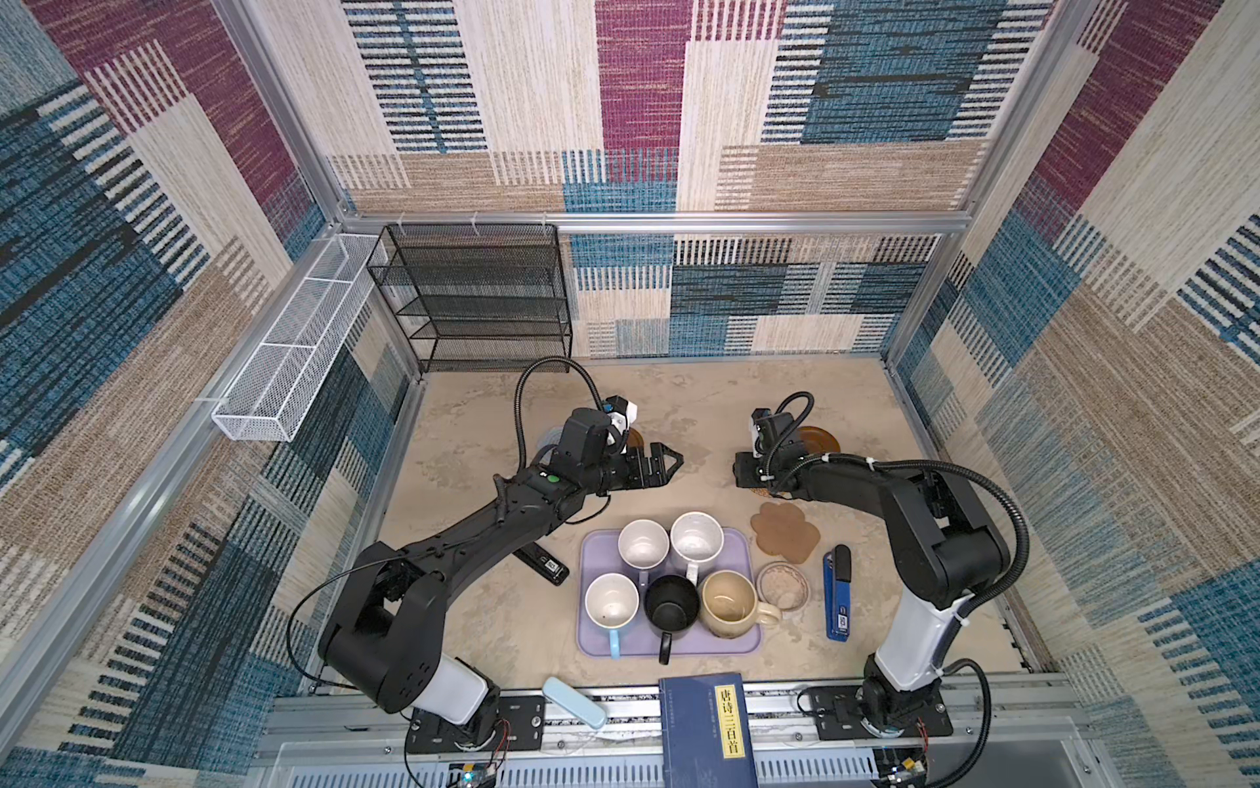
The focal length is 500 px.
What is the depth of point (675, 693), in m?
0.77
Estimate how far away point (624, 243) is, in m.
1.02
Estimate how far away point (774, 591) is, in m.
0.87
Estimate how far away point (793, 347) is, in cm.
125.5
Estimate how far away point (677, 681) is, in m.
0.78
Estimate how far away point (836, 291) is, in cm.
112.5
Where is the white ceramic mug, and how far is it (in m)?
(697, 539), 0.911 m
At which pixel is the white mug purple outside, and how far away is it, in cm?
(644, 545), 90.0 cm
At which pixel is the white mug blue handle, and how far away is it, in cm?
(611, 600), 84.9 cm
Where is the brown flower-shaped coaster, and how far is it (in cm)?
(782, 530), 93.4 cm
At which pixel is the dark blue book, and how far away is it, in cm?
(706, 724), 73.7 cm
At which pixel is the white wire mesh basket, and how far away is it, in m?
(333, 277), 0.899 m
